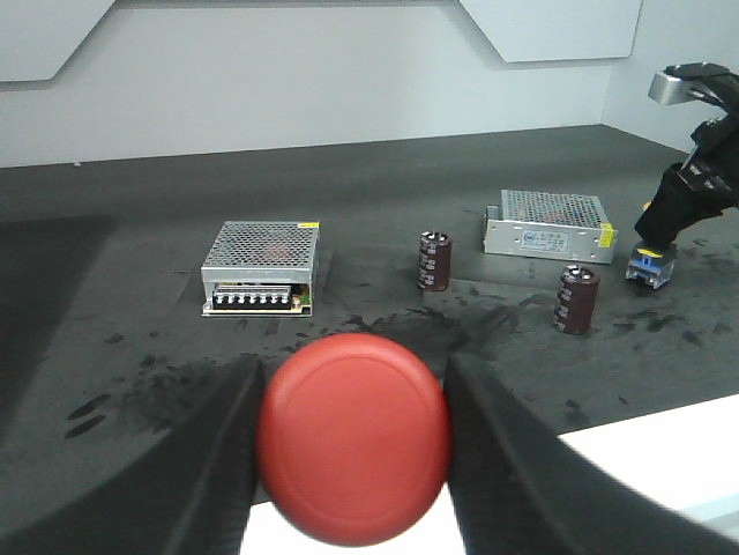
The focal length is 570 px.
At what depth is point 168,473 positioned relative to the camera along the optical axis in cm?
7.4

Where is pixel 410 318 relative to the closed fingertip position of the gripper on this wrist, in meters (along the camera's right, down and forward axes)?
(0.047, 0.028, 0.381)

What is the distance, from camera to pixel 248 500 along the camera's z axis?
0.308 feet

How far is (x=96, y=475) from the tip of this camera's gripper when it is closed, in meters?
0.292

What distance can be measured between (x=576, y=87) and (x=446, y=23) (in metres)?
0.310

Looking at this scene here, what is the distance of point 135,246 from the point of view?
0.631m

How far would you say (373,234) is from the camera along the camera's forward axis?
66.3cm

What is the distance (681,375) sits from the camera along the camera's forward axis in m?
0.433

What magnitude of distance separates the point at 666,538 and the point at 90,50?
945 mm

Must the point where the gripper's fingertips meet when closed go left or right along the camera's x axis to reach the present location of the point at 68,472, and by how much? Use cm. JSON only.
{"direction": "left", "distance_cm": 17.3}

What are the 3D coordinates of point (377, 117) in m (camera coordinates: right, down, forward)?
(0.036, -0.240, 1.014)

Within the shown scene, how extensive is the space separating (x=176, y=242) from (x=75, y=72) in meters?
0.391

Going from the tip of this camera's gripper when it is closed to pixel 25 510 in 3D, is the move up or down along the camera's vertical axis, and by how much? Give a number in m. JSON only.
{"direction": "down", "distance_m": 0.114}

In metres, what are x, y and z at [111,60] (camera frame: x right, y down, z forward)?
(-0.364, -0.285, 0.855)

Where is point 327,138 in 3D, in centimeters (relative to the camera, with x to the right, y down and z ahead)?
(-5.2, -20.1, 100.5)

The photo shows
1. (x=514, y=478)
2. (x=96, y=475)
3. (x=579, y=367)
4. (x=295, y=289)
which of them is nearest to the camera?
(x=514, y=478)

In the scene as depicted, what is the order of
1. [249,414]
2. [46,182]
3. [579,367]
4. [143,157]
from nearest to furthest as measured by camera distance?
1. [249,414]
2. [579,367]
3. [46,182]
4. [143,157]

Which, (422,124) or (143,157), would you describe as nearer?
(143,157)

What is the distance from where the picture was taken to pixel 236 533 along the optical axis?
0.266 ft

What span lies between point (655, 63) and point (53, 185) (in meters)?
1.004

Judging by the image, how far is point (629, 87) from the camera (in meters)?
1.079

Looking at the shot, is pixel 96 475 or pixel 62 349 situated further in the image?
pixel 62 349

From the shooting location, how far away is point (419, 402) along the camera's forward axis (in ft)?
0.322

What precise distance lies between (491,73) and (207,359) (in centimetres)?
80.4

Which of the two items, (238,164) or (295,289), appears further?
(238,164)

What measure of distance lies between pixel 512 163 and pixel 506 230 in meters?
0.345

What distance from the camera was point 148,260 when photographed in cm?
59.8
